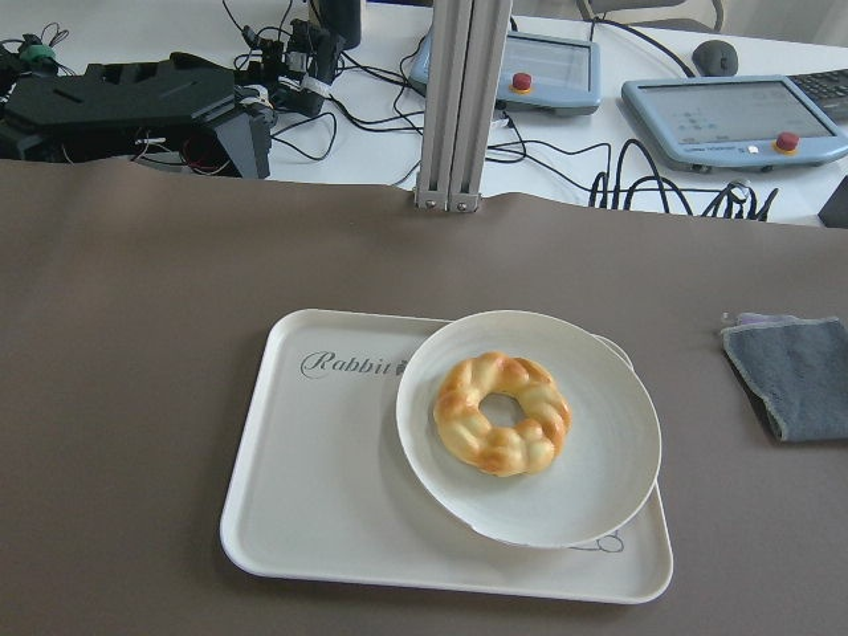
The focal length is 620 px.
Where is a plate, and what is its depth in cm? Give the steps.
Pixel: (599, 482)
Edges: (434, 334), (623, 522)
Size in the image = sqrt((623 - 434)**2 + (522 - 334)**2) = 267 px
Real size ~ 19.8 cm
Distance from the camera = focal length * real size / size in the image = 620 * 19.8 / 267 = 46.0 cm
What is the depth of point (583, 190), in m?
0.862
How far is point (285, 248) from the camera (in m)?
0.592
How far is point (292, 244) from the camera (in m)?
0.595
